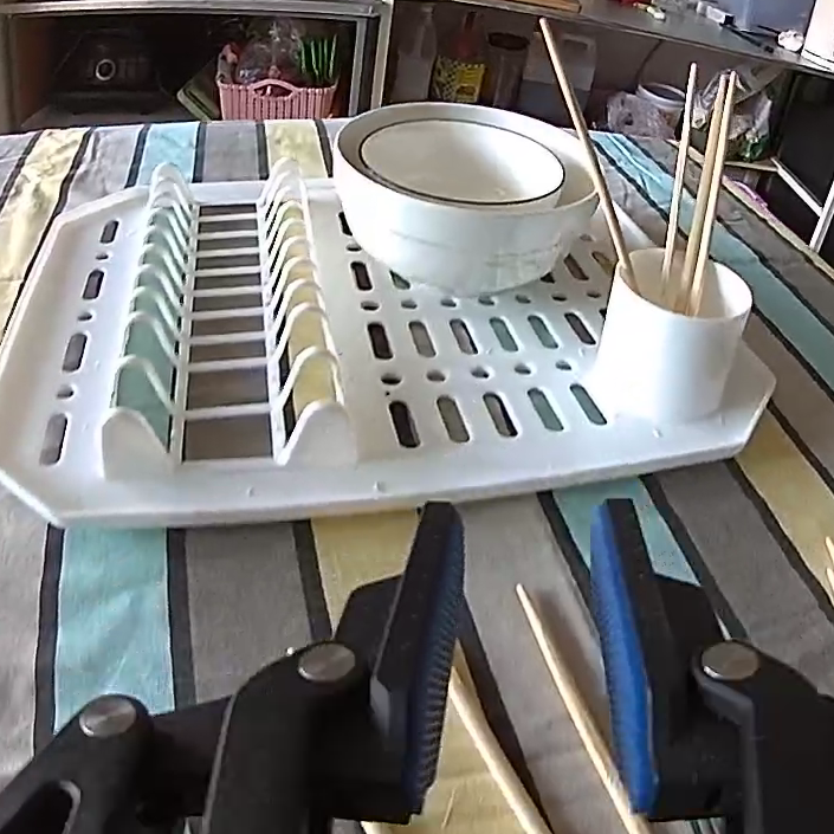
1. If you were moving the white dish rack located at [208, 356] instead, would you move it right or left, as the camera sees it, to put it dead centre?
right
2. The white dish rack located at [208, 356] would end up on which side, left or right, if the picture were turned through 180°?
right
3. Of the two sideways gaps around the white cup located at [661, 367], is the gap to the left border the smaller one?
no
